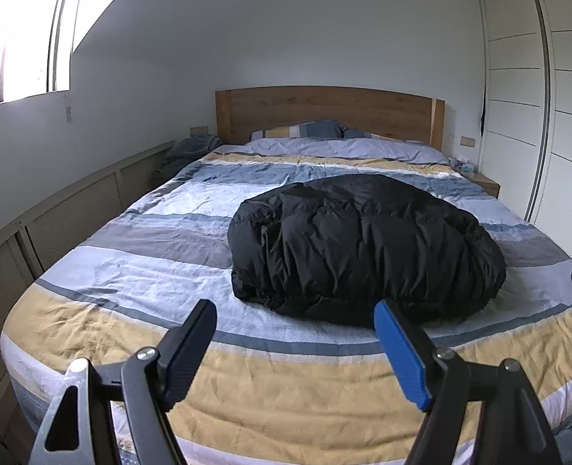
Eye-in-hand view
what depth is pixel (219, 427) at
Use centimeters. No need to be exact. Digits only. 27
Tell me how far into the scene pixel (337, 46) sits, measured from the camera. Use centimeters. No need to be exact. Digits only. 160
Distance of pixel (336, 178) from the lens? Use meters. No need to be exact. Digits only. 0.62
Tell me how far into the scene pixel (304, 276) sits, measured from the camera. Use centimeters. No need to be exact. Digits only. 41
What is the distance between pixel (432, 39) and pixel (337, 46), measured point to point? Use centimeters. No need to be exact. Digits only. 86
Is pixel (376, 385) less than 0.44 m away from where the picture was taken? Yes.
